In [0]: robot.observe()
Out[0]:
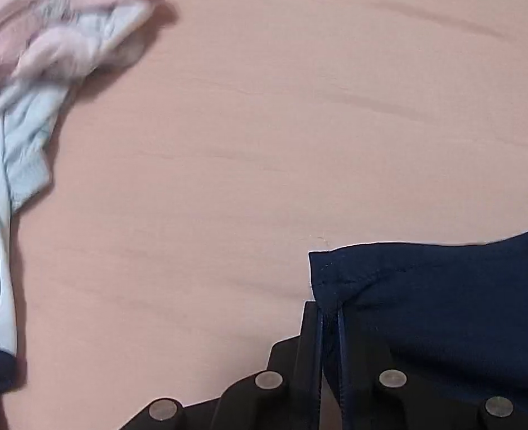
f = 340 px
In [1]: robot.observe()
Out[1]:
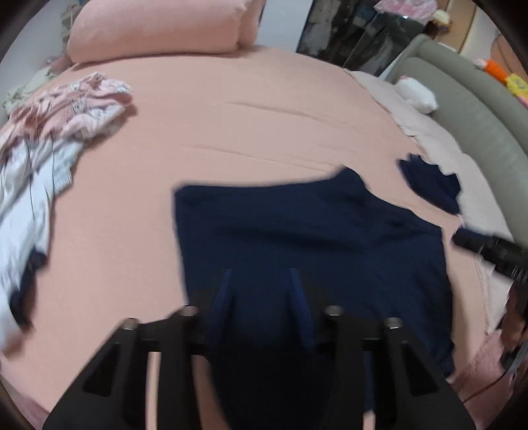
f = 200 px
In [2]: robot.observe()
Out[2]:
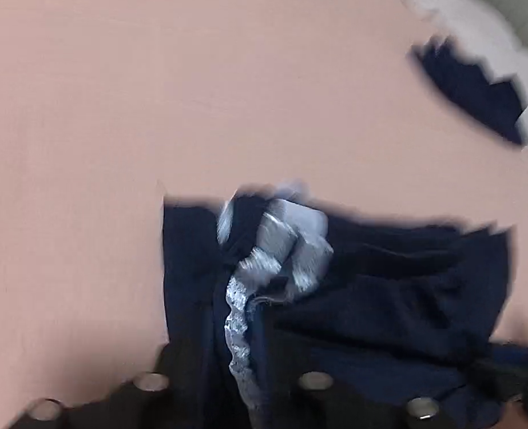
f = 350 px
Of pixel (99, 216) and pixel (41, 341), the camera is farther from pixel (99, 216).
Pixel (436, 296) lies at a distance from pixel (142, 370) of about 13.9 centimeters.
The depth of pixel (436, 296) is 16.0 centimeters.
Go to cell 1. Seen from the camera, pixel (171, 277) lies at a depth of 16.6 centimeters.
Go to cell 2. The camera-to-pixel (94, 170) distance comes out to 13.8 centimeters.
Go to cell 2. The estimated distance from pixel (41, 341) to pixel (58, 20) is 18.9 centimeters.
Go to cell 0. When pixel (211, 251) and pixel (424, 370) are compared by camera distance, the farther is pixel (211, 251).
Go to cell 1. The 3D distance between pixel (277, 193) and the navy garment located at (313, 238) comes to 6.5 centimeters.
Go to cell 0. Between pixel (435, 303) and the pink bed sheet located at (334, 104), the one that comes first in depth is pixel (435, 303).
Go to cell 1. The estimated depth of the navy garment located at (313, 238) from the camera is 20.4 centimeters.
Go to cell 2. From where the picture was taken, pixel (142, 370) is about 11.0 centimeters away.
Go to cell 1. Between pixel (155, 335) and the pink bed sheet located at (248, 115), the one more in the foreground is pixel (155, 335).
